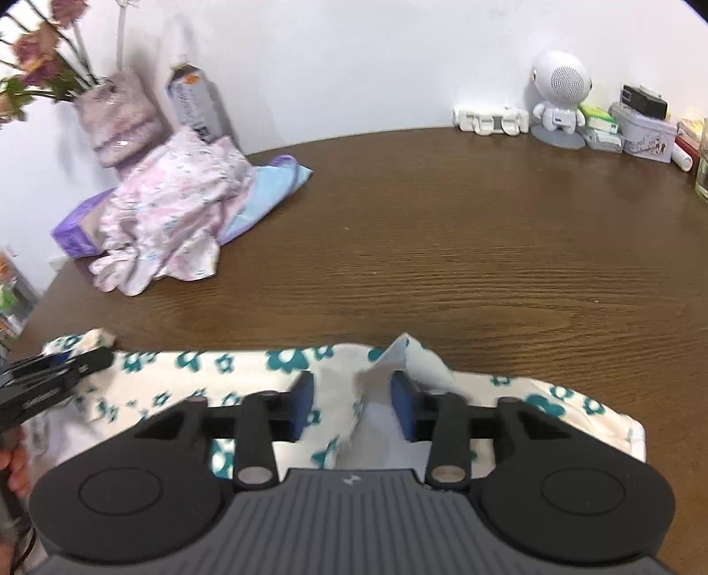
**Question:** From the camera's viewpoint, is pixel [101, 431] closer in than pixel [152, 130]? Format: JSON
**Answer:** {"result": true}

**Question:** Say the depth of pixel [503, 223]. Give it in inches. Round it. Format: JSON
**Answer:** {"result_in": 10}

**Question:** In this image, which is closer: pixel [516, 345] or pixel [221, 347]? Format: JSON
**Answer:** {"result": "pixel [516, 345]"}

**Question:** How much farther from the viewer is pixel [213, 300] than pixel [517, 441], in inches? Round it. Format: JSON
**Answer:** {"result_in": 8}

